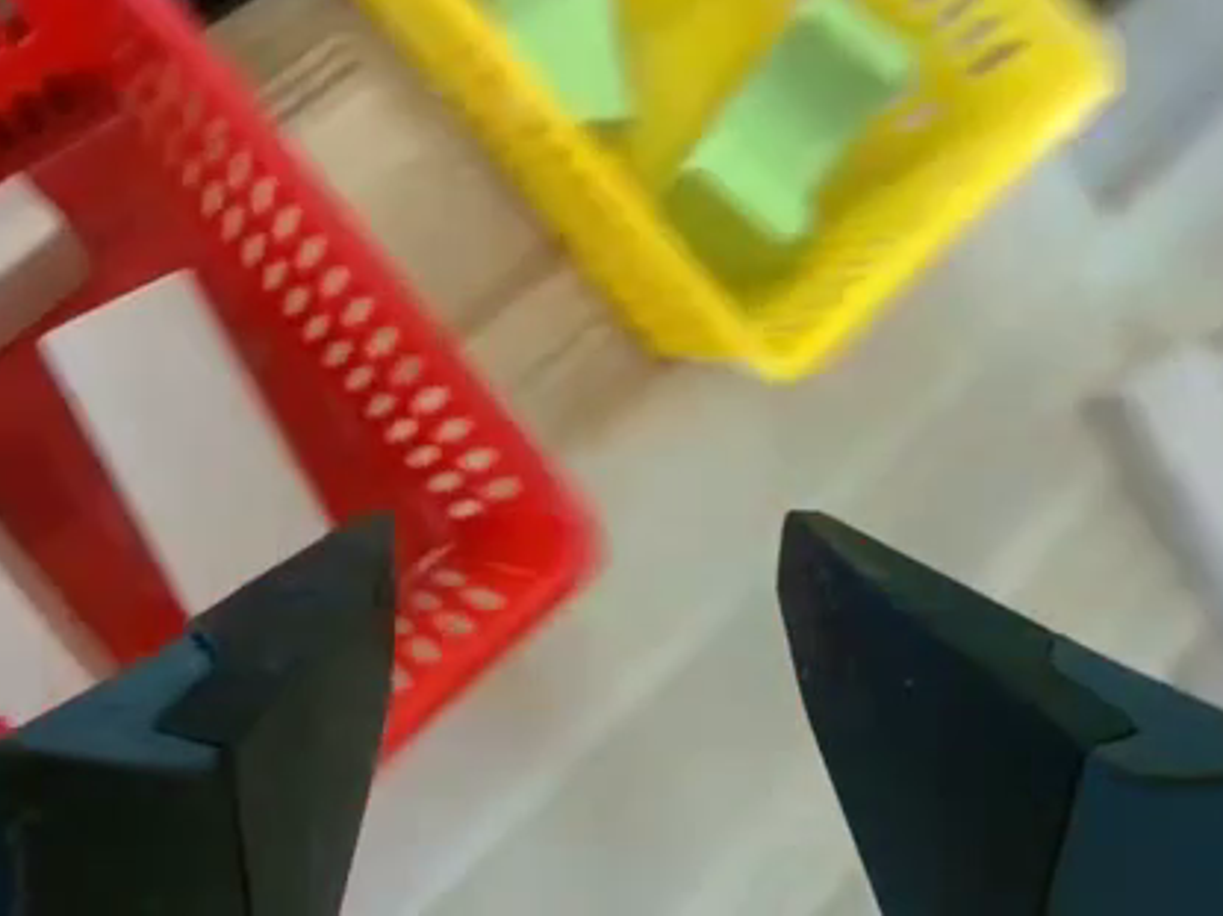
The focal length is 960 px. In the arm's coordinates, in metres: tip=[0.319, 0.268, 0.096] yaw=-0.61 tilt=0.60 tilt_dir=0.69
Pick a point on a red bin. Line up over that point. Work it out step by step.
Red bin: pixel (13, 387)
Spot straight below the gripper: (521, 578)
Gap right in the picture ≈ -0.100 m
Gap up in the picture ≈ 0.040 m
Picture right, in the arm's axes = (cos(yaw), sin(yaw)) = (cos(-0.61), sin(-0.61)) = (0.820, -0.573)
Picture up, in the arm's axes = (-sin(yaw), cos(yaw)) = (0.573, 0.820)
Move = gap right * picture right + gap up * picture up = -0.100 * (0.820, -0.573) + 0.040 * (0.573, 0.820) = (-0.059, 0.090) m
New position = tip + move = (0.319, 0.268) + (-0.059, 0.090) = (0.260, 0.358) m
Length of the move = sqrt((-0.059)^2 + 0.090^2) = 0.108 m
Lined up before moving (within 0.02 m)? 0.108 >= 0.02, so no
